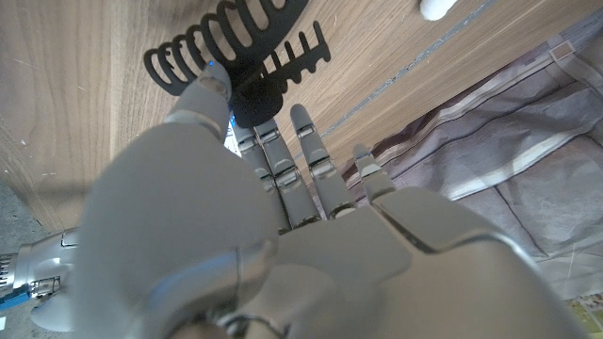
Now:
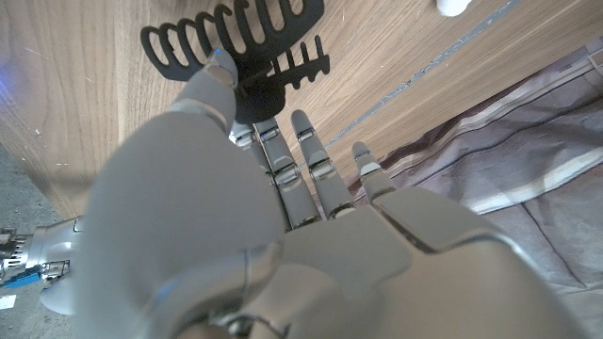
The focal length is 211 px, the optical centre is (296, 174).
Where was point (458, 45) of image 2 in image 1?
[438, 44]
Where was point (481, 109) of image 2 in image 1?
[458, 101]
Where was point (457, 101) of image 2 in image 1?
[437, 94]
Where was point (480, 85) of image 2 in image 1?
[457, 78]
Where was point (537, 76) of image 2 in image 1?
[506, 70]
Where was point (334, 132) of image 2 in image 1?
[325, 127]
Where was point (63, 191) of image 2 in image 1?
[48, 201]
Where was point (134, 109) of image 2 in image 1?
[127, 115]
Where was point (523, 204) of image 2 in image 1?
[495, 187]
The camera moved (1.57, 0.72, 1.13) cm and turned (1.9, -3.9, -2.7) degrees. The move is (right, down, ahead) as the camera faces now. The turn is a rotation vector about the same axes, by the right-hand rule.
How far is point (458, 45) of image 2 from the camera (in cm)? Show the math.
Same point in image 1: (438, 44)
Lens distortion: small, but non-square pixels can throw off triangulation
Estimated depth ≈ 28.7 cm
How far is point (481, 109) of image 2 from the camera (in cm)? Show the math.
Same point in image 1: (458, 101)
Lens distortion: small, but non-square pixels can throw off triangulation
Estimated depth ≈ 47.9 cm
